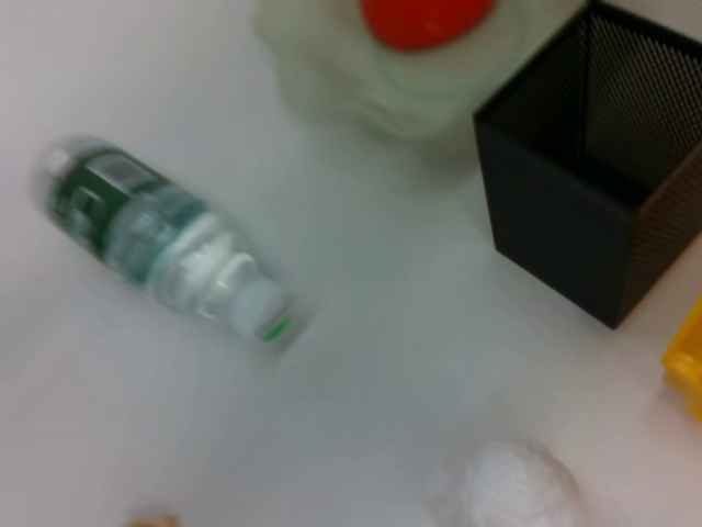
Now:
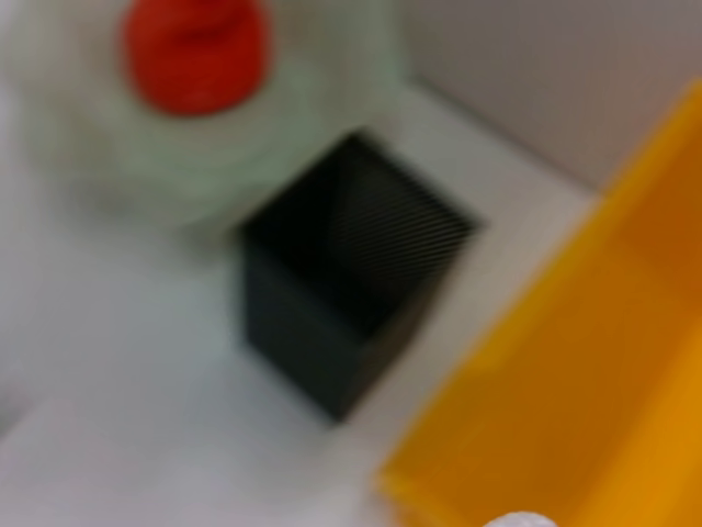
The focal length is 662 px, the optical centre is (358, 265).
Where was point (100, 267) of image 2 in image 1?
[357, 205]
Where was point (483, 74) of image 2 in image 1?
out of view
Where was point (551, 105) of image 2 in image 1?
out of view
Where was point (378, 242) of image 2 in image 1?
[637, 126]
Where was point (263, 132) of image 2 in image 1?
[497, 49]
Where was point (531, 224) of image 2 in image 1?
out of view
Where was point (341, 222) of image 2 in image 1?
[590, 112]
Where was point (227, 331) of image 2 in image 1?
[481, 248]
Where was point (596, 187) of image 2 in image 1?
out of view
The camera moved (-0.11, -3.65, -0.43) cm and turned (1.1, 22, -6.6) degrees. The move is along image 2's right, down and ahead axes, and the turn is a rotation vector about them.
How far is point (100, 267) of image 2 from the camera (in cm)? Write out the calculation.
Same point in image 1: (357, 205)
Lens distortion: small
Corrected for the turn = (357, 205) rotated by (-1.1, -22, 6.6) degrees = (97, 199)
Shift in y = 199 - 267 = -68 px
Pixels from centre = 199 - 265 = -66 px
Depth = (focal length * move down - pixels from centre * move ahead) / shift = (662 * (-3.65) - (-66) * (-0.43)) / (-68) = (-2416.3 - 28.38) / (-68) = -2444.68 / (-68) = 36.0 cm
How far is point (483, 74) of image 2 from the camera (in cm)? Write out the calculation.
Same point in image 1: out of view, so can't triangulate
Depth: about 41.2 cm
